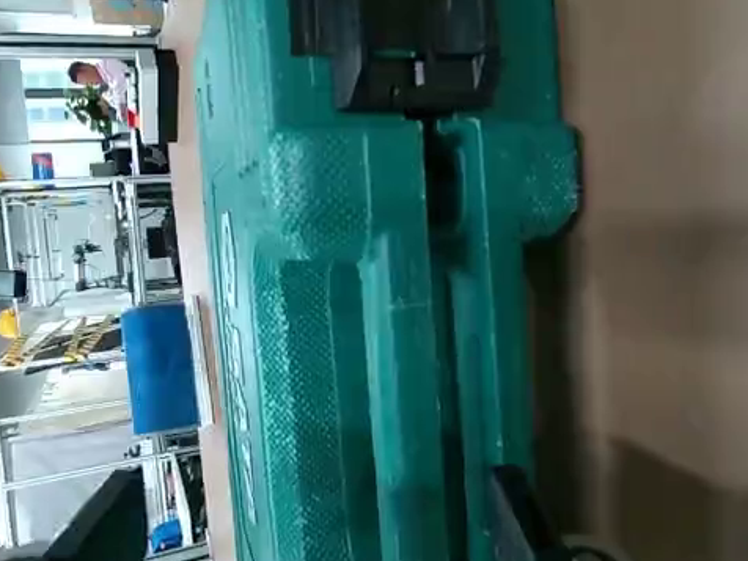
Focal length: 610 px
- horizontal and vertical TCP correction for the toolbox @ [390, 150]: 1.7 cm right and 8.2 cm up
